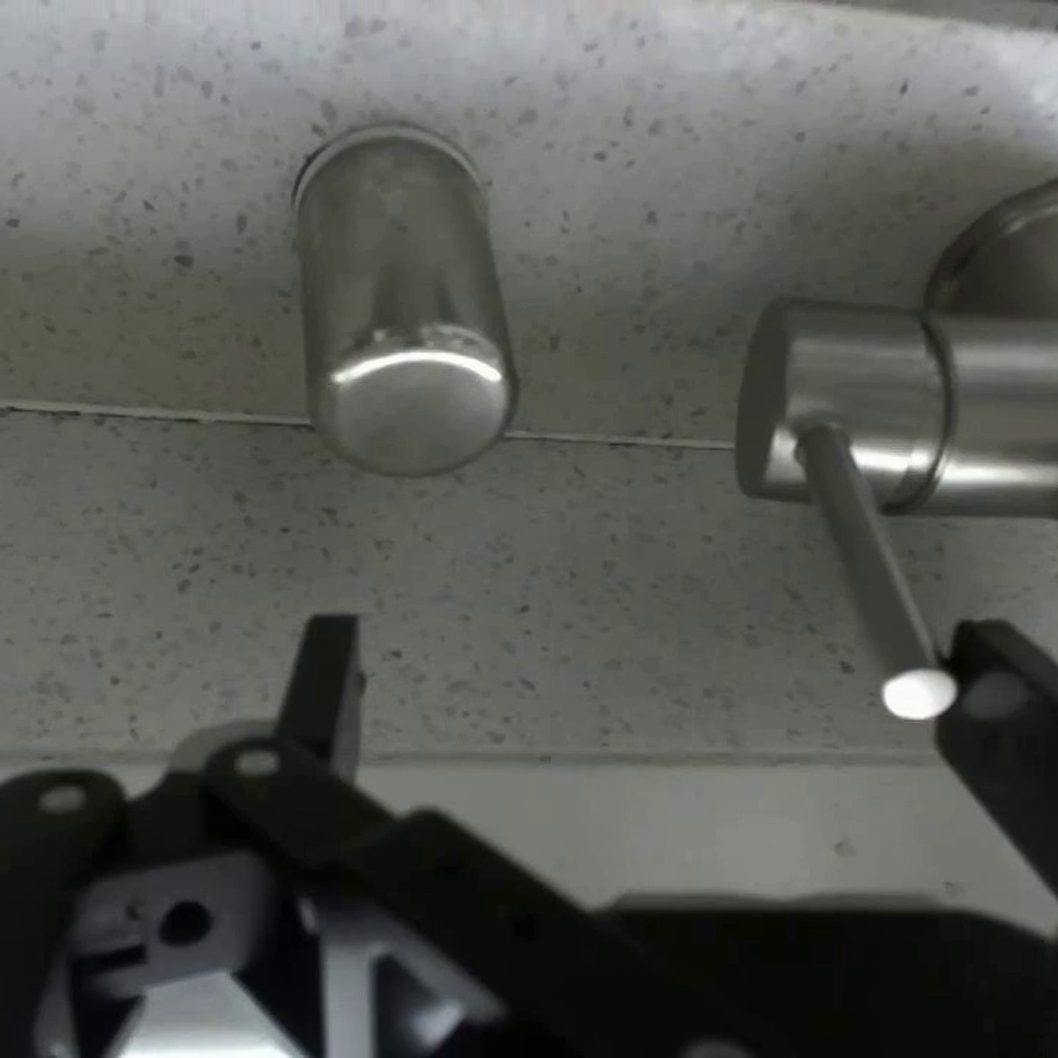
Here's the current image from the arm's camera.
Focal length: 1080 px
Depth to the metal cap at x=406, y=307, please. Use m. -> Roughly 0.207 m.
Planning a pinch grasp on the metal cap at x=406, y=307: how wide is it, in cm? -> Roughly 4.1 cm.
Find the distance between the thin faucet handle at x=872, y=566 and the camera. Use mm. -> Roughly 188 mm.
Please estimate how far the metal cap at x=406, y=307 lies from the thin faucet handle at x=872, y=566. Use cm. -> Roughly 9.7 cm.
